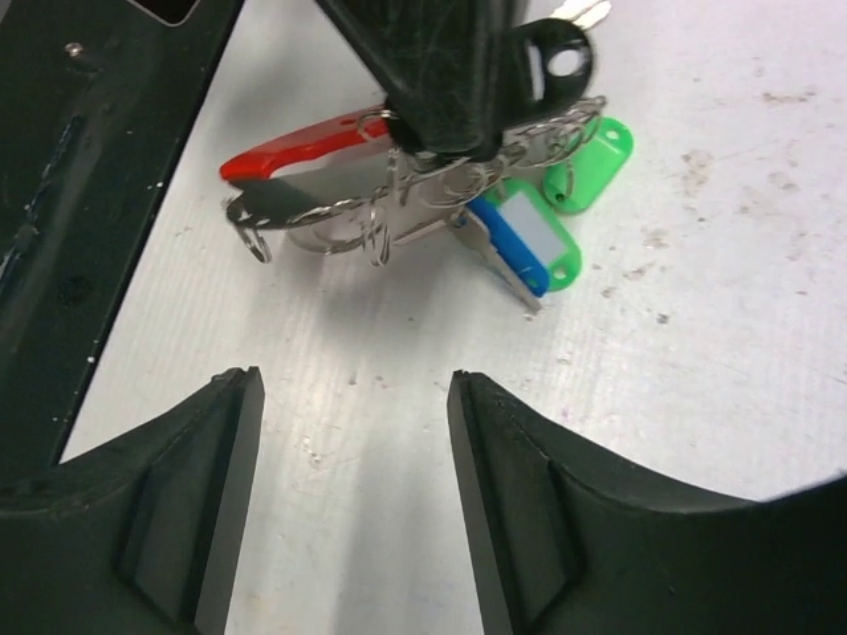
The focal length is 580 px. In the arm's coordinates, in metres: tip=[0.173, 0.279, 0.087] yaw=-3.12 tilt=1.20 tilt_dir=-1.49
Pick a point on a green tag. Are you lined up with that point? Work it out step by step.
Green tag: pixel (577, 178)
Spot straight below the gripper: (386, 427)
Error right in the image ≈ 0.079 m
Error up in the image ≈ 0.094 m
Image right, in the arm's axes = (cos(yaw), sin(yaw)) = (cos(-3.12), sin(-3.12)) = (-1.000, -0.022)
Image up, in the arm's axes = (-sin(yaw), cos(yaw)) = (0.022, -1.000)
Move = error right * image right + error up * image up = 0.079 * (-1.000, -0.022) + 0.094 * (0.022, -1.000) = (-0.077, -0.096) m
New position = tip + move = (0.173, 0.279) + (-0.077, -0.096) = (0.096, 0.183) m
Distance to move = sqrt((-0.077)^2 + (-0.096)^2) = 0.123 m
Lined up (within 0.02 m)? 0.123 >= 0.02, so no
